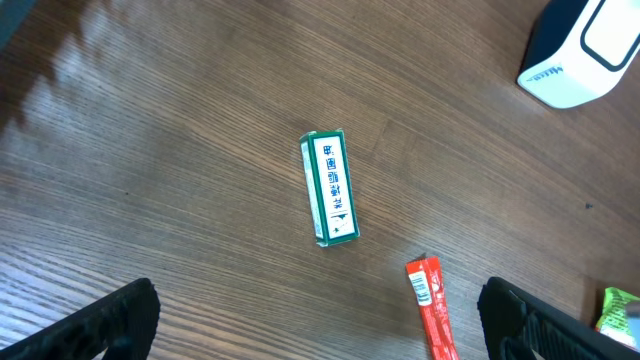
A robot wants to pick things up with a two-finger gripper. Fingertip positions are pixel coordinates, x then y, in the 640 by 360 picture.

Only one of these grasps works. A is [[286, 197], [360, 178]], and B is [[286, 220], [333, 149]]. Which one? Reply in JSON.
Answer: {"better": "A", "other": "finger_hits_object"}

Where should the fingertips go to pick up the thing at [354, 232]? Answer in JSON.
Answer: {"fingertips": [[295, 192], [352, 182]]}

